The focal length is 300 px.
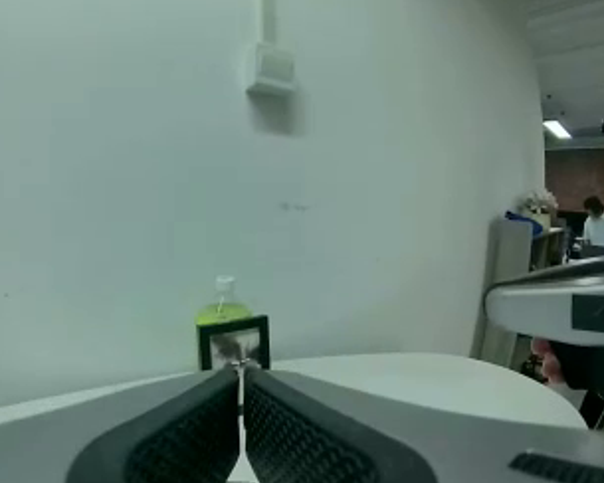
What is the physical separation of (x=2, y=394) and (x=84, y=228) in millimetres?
340

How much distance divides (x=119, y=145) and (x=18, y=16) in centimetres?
29.7

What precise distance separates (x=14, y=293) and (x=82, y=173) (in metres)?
0.23

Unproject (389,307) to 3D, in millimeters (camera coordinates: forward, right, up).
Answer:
(836, 243, -183)

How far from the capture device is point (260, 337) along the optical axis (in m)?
0.46

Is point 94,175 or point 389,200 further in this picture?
point 389,200

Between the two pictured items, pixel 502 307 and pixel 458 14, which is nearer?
pixel 502 307

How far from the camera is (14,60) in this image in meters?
0.29

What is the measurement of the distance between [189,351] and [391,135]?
702 millimetres

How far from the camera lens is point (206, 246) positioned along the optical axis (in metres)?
0.52

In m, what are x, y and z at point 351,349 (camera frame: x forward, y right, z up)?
(0.769, 0.132, -0.277)

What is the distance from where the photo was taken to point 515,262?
109.6cm

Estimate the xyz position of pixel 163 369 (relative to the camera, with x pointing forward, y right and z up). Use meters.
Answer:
(0.494, -0.247, -0.242)

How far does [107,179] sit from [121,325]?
0.830 feet

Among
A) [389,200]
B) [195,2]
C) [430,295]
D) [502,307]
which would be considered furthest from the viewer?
[430,295]

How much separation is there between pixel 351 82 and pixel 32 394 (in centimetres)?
92.8

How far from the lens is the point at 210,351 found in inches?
16.00

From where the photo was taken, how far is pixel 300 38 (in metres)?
0.58

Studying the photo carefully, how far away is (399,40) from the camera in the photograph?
0.76 metres

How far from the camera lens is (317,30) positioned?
23.74 inches

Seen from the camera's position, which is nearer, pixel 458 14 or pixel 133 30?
pixel 133 30

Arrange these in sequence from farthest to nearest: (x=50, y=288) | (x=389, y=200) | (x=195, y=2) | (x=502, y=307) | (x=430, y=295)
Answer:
(x=430, y=295) > (x=389, y=200) > (x=195, y=2) > (x=50, y=288) > (x=502, y=307)

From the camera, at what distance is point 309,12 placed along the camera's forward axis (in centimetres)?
58.6
